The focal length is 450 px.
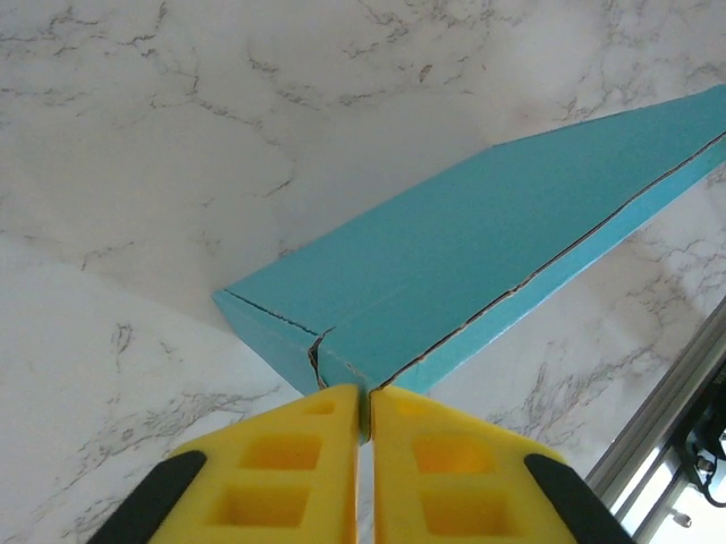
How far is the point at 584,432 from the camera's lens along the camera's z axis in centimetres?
33.0

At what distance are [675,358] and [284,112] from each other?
0.38m

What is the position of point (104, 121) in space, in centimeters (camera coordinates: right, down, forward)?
(-11.6, -6.7, 19.9)

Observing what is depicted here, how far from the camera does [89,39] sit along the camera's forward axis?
0.20 m

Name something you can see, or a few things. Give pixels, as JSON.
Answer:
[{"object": "box", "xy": [477, 251]}]

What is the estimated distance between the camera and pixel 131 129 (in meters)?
0.20

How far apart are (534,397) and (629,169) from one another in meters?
0.20

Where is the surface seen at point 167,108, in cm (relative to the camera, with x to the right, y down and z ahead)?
(-9.3, -7.7, 21.1)

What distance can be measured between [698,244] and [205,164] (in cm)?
42.3

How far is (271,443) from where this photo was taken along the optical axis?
0.232ft

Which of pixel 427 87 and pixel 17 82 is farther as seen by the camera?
pixel 427 87

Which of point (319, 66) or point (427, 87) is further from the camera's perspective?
point (427, 87)

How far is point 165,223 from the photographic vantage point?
20.9 cm

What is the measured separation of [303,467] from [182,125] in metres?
0.19

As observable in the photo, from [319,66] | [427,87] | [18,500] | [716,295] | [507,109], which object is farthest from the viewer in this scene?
[716,295]

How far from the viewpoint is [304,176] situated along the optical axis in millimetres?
240

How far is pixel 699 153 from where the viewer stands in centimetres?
14.8

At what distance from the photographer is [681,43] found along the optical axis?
39.2cm
